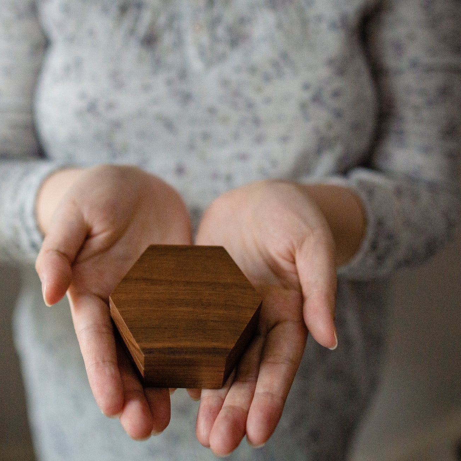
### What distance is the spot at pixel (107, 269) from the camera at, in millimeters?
329

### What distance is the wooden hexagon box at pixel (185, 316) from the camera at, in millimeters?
299

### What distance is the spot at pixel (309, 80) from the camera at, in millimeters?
406

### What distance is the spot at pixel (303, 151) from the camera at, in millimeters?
414

